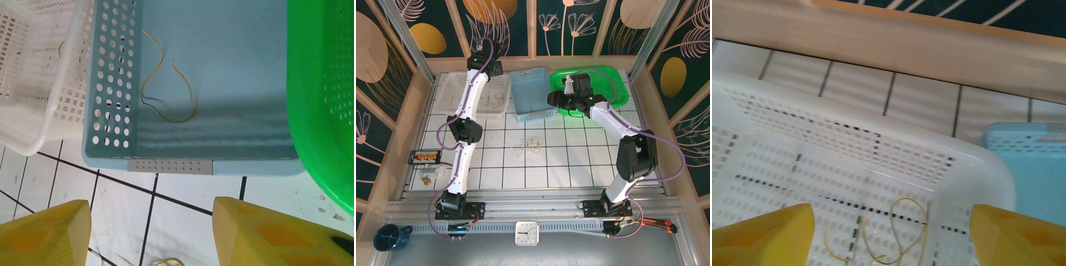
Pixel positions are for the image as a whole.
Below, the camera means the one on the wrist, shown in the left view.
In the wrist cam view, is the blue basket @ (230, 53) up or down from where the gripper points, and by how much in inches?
Up 0.3 inches
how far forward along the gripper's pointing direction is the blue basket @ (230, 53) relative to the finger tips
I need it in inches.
Approximately 8.2 inches
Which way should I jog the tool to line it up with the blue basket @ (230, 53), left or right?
Right
